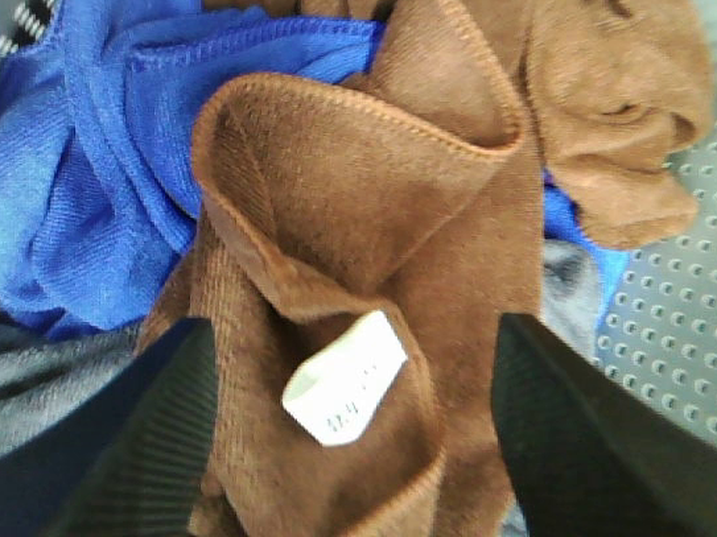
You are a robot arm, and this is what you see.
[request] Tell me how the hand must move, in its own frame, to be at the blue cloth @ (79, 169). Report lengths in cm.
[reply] 7.8cm to the left, 1.1cm up, 7.9cm forward.
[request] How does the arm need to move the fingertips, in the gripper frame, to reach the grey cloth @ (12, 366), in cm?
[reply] 9.1cm to the left, 3.5cm down, 4.9cm forward.
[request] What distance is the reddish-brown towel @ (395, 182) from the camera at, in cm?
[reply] 19.7cm.
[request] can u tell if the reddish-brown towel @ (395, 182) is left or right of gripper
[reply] Right.
